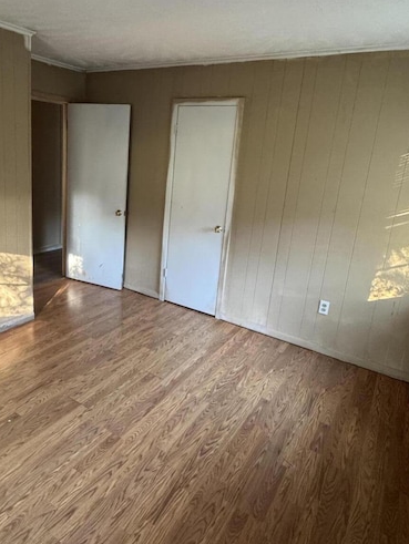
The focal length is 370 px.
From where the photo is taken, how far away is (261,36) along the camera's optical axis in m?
2.44

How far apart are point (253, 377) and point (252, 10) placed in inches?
93.7

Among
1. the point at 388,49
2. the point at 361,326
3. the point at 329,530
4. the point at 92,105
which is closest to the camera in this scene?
the point at 329,530

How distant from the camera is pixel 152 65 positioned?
3435 mm

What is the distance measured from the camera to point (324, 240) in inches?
122

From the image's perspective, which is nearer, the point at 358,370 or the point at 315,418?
the point at 315,418

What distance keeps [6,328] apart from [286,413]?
7.45 ft

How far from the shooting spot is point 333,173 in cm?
295

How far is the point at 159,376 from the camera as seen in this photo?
8.87ft

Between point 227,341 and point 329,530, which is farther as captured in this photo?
point 227,341

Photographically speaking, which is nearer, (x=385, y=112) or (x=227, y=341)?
(x=385, y=112)

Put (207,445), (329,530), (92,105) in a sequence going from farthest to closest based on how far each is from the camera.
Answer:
1. (92,105)
2. (207,445)
3. (329,530)

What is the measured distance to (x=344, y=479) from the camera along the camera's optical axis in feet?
6.89

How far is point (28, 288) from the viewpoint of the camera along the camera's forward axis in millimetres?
3126

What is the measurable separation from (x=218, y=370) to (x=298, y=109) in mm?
2119

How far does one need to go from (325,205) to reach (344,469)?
1790mm

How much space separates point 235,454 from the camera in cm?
215

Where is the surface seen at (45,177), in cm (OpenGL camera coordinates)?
(-228, 136, -497)

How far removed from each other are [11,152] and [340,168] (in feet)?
8.32

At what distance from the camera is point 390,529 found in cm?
187

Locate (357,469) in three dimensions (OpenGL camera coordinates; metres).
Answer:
(0.77, -1.01, -2.18)

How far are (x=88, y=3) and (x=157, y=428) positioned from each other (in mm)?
2470

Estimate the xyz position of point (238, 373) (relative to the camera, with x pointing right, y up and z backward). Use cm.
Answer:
(23, -73, -289)
